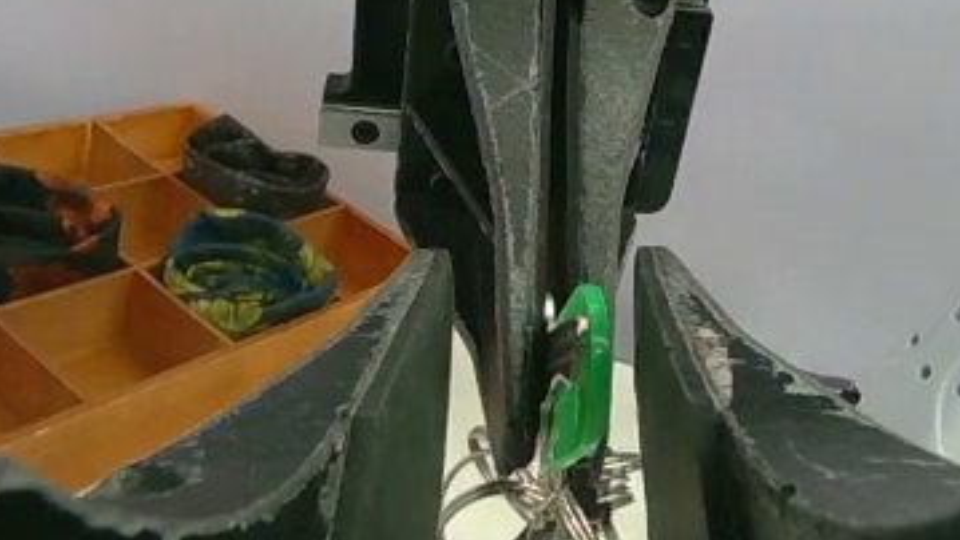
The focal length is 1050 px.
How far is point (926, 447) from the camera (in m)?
0.418
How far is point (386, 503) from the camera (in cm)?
8.1
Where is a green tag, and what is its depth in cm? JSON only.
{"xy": [578, 405], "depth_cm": 15.3}
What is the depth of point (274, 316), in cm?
57.7
